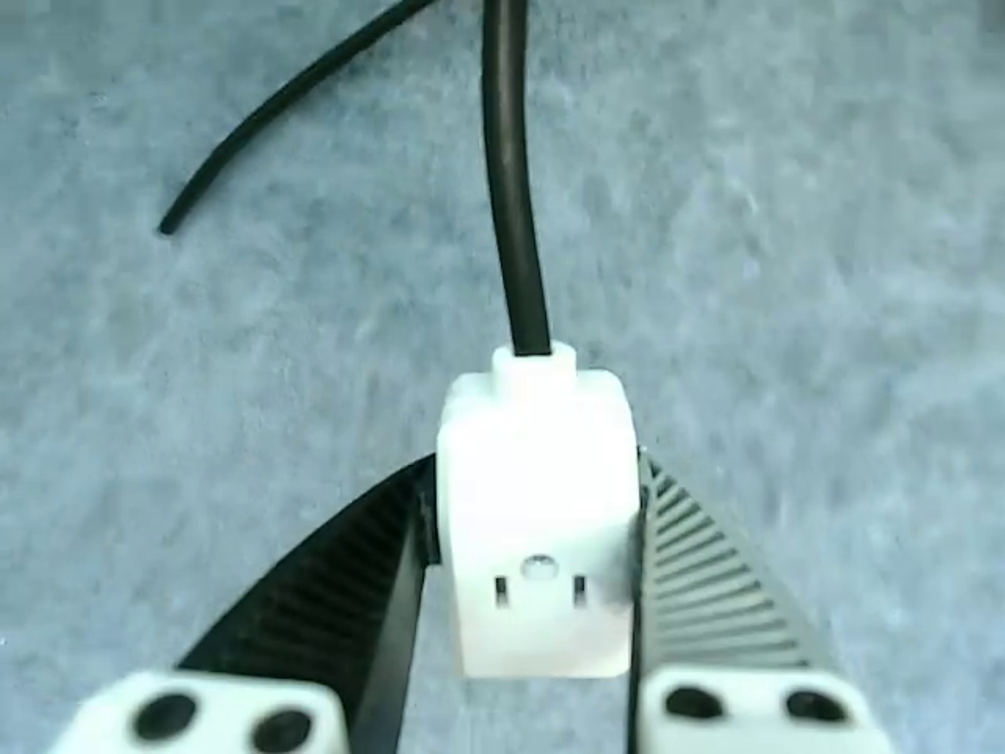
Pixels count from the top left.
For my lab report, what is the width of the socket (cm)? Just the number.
3.1

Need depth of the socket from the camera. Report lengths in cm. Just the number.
11.0

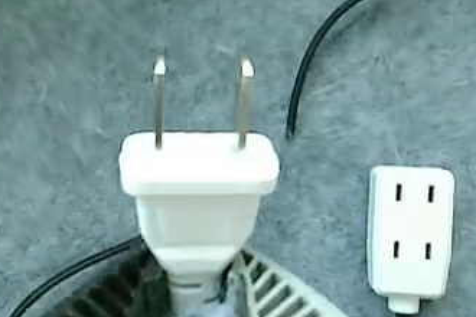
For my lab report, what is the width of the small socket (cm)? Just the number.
3.1

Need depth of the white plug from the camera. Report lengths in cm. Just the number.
10.0

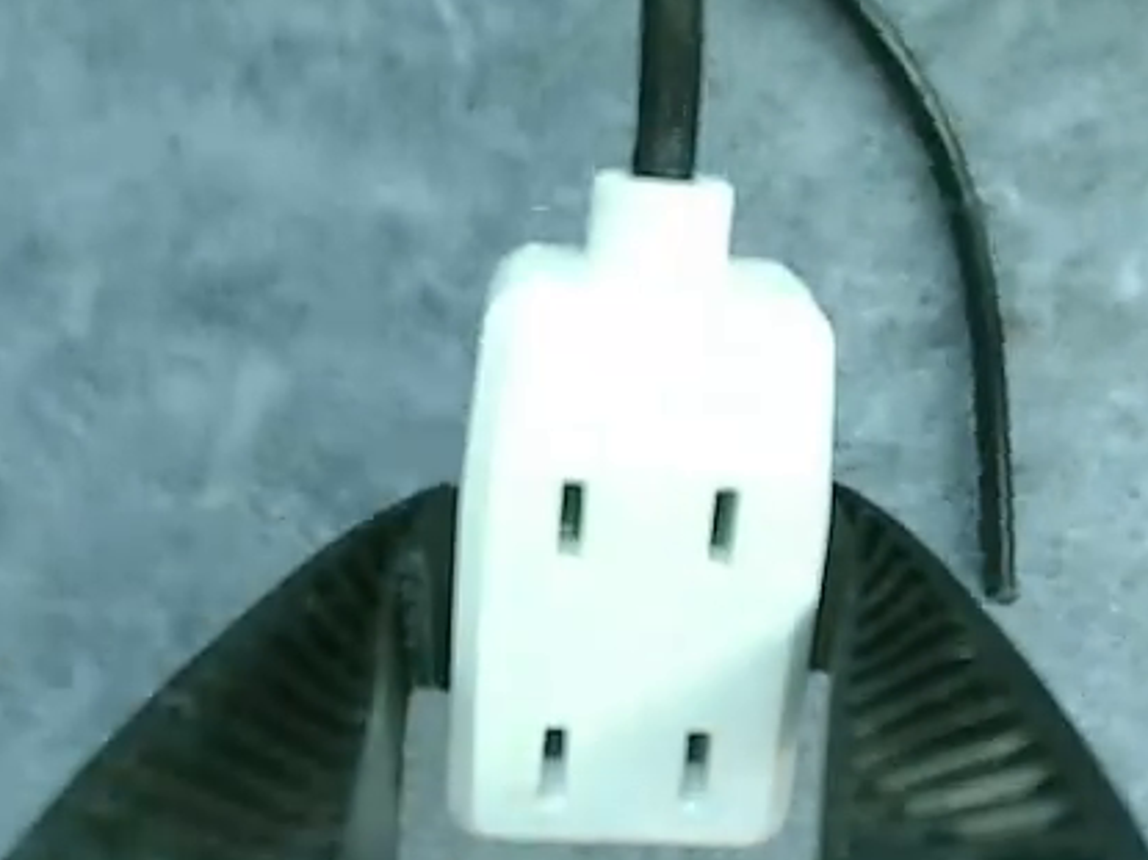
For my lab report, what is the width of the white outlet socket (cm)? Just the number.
3.2

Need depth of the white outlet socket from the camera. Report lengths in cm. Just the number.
10.6

